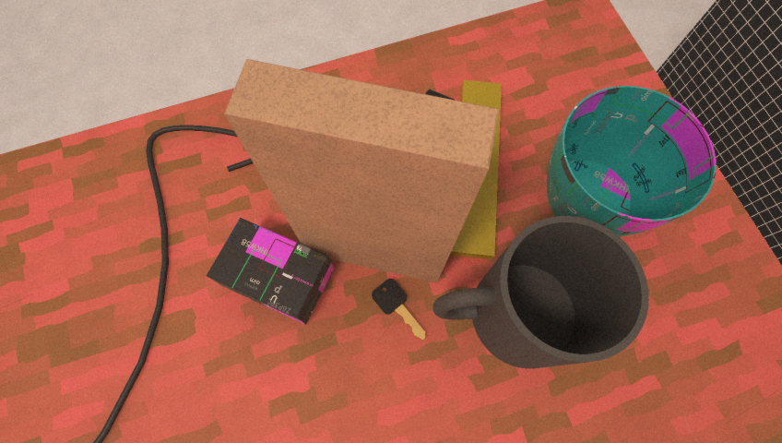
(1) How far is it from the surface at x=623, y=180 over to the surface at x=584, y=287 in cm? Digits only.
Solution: 11.3
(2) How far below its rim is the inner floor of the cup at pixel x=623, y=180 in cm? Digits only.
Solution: 7.9
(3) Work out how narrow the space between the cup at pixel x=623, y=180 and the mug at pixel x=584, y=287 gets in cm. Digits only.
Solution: 2.1
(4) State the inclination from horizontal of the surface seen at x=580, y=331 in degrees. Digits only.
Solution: 89
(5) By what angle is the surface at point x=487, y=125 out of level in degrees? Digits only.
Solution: 0
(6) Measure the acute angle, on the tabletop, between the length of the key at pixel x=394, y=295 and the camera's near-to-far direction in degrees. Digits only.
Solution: 40
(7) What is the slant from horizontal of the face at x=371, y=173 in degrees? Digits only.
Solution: 90
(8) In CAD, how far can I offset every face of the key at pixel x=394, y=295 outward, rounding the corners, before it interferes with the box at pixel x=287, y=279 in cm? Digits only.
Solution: 3.5
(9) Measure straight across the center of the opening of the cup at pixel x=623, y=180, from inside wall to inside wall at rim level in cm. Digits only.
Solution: 9.6
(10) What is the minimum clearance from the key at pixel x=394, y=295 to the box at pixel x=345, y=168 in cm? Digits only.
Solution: 0.5
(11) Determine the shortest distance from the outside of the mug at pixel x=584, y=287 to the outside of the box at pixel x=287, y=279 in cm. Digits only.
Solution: 8.0
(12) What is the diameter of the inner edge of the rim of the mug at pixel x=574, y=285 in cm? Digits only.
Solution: 7.3
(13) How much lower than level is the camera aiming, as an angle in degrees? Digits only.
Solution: 70
